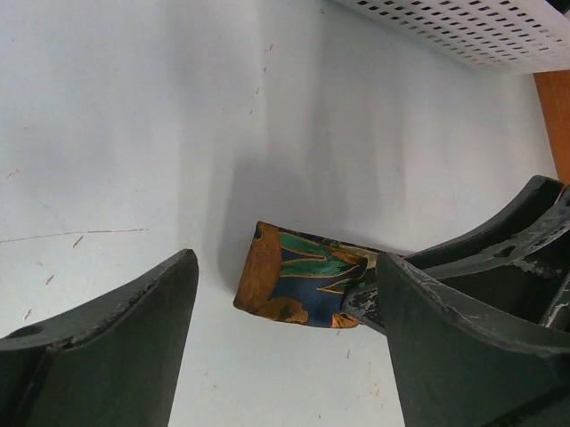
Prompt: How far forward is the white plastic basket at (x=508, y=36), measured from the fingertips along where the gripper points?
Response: approximately 19.2cm

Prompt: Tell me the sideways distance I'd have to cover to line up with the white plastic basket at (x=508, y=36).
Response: right: 16.2cm

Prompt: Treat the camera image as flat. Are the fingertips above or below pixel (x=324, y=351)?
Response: above

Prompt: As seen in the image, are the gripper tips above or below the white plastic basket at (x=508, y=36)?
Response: below

